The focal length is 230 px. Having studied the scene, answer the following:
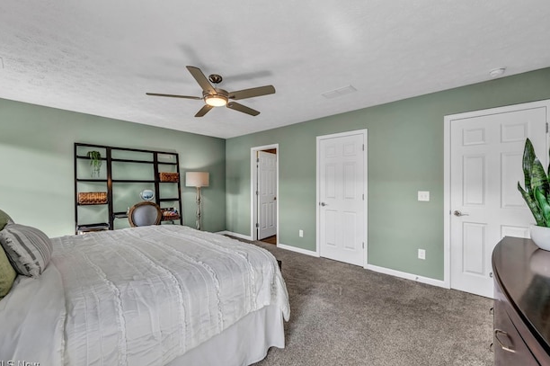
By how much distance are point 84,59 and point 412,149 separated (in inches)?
150

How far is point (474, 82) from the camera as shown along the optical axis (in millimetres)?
2662

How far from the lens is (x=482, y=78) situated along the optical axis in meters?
2.57

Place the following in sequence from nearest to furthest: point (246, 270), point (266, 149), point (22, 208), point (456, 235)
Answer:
1. point (246, 270)
2. point (456, 235)
3. point (22, 208)
4. point (266, 149)

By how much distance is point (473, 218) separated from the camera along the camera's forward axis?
270 cm

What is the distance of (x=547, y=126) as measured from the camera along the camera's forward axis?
7.57 feet

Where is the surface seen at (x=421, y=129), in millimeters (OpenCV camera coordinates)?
(1919, -705, 3062)

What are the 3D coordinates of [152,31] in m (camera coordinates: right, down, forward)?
(-0.93, -1.15, 1.80)

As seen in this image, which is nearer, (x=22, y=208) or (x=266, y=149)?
(x=22, y=208)

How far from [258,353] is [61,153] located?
4081mm

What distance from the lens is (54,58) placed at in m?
2.19

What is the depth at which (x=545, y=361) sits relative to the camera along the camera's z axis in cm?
59

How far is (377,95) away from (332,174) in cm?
137

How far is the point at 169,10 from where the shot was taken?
5.21 feet

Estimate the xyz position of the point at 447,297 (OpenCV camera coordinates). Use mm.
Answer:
(1948, 1292, 2623)

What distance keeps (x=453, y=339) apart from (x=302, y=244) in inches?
105

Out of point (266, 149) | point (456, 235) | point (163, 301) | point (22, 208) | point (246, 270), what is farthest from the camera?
point (266, 149)

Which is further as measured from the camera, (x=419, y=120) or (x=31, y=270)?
(x=419, y=120)

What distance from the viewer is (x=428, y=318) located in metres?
2.21

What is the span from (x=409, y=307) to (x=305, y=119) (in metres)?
3.13

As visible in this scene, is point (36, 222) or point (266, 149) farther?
point (266, 149)

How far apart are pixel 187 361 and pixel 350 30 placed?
245cm

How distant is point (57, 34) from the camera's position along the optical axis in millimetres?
1858
